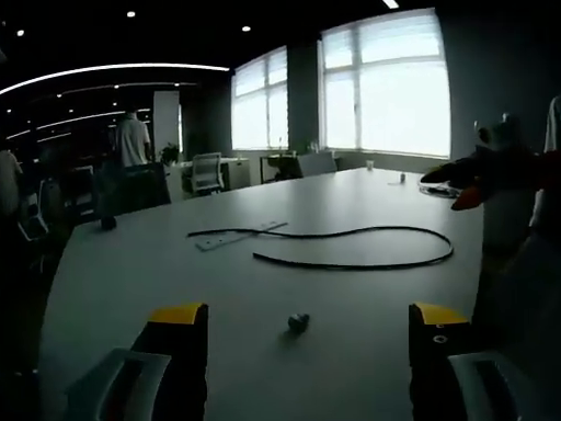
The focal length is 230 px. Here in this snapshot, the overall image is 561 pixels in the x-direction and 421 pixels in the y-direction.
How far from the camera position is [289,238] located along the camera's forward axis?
2.084 ft

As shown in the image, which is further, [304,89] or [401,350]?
[304,89]

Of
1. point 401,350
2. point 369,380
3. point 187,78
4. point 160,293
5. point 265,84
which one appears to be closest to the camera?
point 369,380

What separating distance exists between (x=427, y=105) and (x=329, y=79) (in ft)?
4.997

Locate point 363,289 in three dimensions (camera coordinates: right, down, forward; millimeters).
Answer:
(147, 146, 385)

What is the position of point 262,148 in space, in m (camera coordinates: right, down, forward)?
(-0.374, -1.226, 4.510)

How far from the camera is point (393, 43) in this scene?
6.570ft

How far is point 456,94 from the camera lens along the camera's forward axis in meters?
1.604

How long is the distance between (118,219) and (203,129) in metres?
6.379

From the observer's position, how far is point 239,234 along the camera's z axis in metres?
0.673

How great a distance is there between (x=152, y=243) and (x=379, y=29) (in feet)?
10.512

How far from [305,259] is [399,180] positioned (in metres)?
1.275

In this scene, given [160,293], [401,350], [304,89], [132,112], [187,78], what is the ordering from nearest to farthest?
[401,350] → [160,293] → [132,112] → [304,89] → [187,78]

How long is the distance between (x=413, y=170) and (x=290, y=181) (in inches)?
61.52

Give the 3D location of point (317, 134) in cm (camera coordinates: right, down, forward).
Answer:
(52.7, -112.6, 327.3)

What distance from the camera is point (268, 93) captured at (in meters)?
4.052

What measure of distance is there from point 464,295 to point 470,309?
0.143 ft

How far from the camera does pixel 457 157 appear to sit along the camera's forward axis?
5.826 feet

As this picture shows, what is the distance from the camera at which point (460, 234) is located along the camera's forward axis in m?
0.554

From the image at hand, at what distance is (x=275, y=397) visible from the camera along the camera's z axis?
0.198 meters

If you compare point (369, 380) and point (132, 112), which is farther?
point (132, 112)

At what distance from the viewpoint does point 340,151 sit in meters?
2.994

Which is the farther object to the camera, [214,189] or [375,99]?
[214,189]
